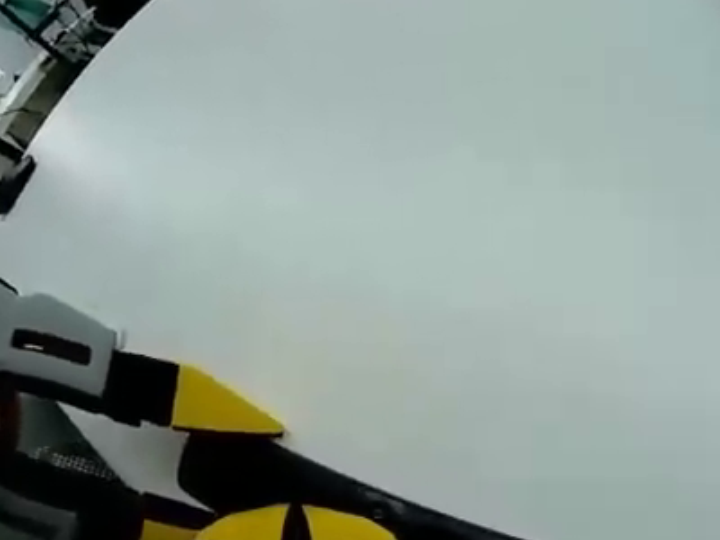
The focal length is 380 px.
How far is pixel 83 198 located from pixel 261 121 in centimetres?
19.3

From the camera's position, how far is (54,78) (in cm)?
142.9

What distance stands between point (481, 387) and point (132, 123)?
0.359 metres

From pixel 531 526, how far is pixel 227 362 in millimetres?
128

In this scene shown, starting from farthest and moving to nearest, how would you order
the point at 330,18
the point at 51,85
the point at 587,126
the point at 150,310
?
the point at 51,85 > the point at 330,18 > the point at 150,310 > the point at 587,126

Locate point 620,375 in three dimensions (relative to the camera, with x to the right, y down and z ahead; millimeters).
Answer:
(86, 29, 99)

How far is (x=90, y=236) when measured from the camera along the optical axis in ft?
0.776

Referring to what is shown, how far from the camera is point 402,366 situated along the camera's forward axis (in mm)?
123

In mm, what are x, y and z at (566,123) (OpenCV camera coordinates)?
(97, -71, 150)

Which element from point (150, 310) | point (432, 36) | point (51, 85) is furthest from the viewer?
point (51, 85)

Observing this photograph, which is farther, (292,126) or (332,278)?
(292,126)

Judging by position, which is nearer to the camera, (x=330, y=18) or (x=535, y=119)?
(x=535, y=119)

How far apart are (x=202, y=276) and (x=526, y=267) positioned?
5.56 inches

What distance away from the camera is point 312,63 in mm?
233

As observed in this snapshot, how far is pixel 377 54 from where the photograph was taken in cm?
21.6

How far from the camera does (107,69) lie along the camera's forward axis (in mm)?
452

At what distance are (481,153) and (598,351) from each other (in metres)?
0.092

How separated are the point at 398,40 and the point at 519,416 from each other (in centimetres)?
22.7

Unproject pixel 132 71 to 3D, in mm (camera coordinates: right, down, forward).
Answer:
(-272, -273, 377)

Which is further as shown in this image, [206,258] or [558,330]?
[206,258]

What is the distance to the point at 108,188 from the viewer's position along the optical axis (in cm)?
25.7

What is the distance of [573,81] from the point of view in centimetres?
16.0

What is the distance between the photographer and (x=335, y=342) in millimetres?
134
